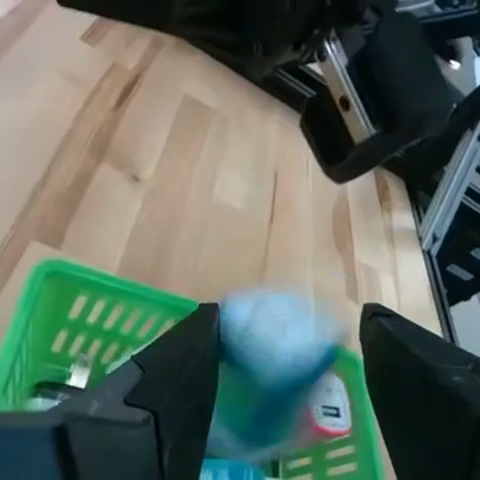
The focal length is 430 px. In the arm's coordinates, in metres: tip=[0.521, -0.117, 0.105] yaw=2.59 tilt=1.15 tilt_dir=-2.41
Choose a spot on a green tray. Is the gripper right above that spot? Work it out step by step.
Green tray: pixel (87, 312)
Where the gripper would land: (127, 441)
Gap right in the picture ~ -0.037 m
Gap up in the picture ~ 0.030 m
Picture right, in the arm's axes = (cos(yaw), sin(yaw)) = (cos(2.59), sin(2.59)) = (-0.852, 0.524)
Picture up, in the arm's axes = (-sin(yaw), cos(yaw)) = (-0.524, -0.852)
Move = gap right * picture right + gap up * picture up = -0.037 * (-0.852, 0.524) + 0.030 * (-0.524, -0.852) = (0.016, -0.045) m
New position = tip + move = (0.521, -0.117) + (0.016, -0.045) = (0.537, -0.162) m
Length of the move = sqrt(0.016**2 + (-0.045)**2) = 0.048 m
Lined up (within 0.02 m)? 0.048 >= 0.02, so no
